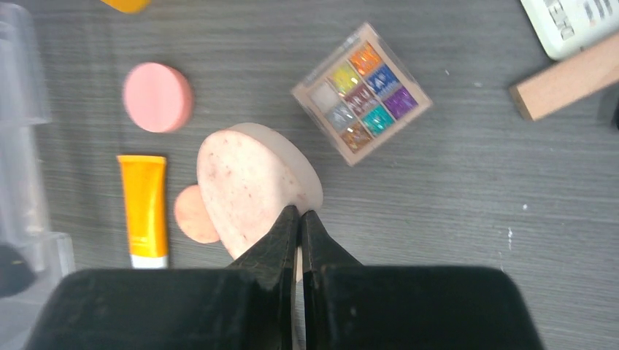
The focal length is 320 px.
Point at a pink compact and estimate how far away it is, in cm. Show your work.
Location: (158, 97)
Endpoints: (122, 97), (193, 97)
Size in pixels = 193 - 122 = 71 px
True size ≈ 5.9 cm
Depth = focal length · true size / size in pixels = 320 · 5.9 / 71 = 26.6 cm
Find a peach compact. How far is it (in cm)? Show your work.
Location: (191, 214)
Endpoints: (182, 191), (203, 243)
Size in pixels = √((203 - 182)² + (243 - 191)²) = 56 px
True size ≈ 5.0 cm
Depth = focal length · true size / size in pixels = 320 · 5.0 / 56 = 28.6 cm
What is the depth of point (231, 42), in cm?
24.5
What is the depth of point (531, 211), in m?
0.22
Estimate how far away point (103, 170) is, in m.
0.30
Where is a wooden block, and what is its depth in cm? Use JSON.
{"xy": [566, 80], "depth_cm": 18.7}
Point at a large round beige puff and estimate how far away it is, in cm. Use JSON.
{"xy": [252, 182], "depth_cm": 15.2}
